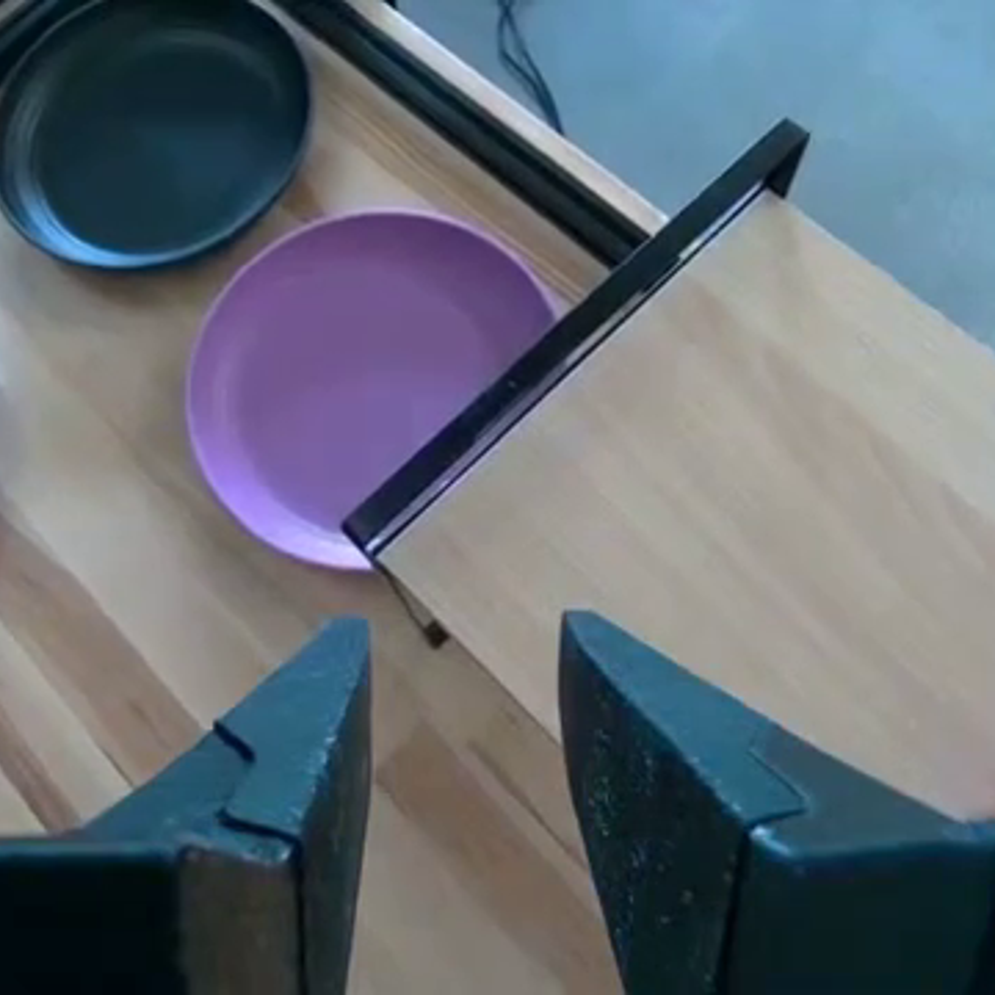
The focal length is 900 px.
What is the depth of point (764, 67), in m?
1.527
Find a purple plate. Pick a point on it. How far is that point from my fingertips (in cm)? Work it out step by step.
Where the fingertips would meet: pixel (474, 652), depth ~ 10.9 cm
Purple plate: pixel (382, 313), depth ~ 49.3 cm
Ahead = object depth - fingertip depth = 49.3 - 10.9 = 38.4 cm
Right of the fingertips ~ -1.3 cm
Down from the fingertips ~ -12.0 cm
Straight-line distance = sqrt(ahead**2 + right**2 + down**2) = sqrt(38.4**2 + (-1.3)**2 + (-12.0)**2) = 40.3 cm
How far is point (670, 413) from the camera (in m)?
0.309
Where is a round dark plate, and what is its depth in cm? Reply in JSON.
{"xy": [156, 106], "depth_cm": 54.6}
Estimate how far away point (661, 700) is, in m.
0.080
